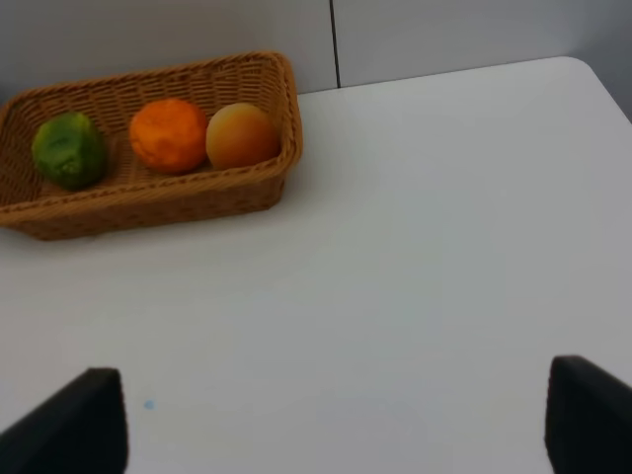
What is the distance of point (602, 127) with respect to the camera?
58.1 centimetres

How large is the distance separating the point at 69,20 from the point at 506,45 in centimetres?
45.2

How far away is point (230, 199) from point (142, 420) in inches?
7.81

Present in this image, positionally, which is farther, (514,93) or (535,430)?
(514,93)

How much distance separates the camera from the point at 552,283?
462 mm

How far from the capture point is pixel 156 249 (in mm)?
540

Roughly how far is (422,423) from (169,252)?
26.9cm

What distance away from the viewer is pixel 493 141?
587 mm

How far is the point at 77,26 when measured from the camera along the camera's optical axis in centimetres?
59.5

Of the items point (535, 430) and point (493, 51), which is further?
point (493, 51)

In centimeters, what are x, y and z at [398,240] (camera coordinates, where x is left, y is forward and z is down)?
(-7.2, 51.2, -0.1)

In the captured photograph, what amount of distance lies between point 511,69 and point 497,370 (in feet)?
1.272

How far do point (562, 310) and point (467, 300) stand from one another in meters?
0.068

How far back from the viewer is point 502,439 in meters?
0.383

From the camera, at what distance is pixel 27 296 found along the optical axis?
519 millimetres

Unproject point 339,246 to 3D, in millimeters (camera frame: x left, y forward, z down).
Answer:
(-21, 516, 4)

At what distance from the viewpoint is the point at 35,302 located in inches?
20.18

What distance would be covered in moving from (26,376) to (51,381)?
23 millimetres

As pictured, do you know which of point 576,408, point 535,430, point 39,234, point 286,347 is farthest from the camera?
point 39,234

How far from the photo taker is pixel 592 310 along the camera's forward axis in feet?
1.447

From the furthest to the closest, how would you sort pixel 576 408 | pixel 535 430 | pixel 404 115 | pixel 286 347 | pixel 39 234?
pixel 404 115, pixel 39 234, pixel 286 347, pixel 535 430, pixel 576 408

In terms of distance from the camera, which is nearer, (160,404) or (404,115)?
(160,404)

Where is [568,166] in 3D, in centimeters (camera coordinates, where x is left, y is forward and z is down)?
(-23.2, 55.0, -6.9)
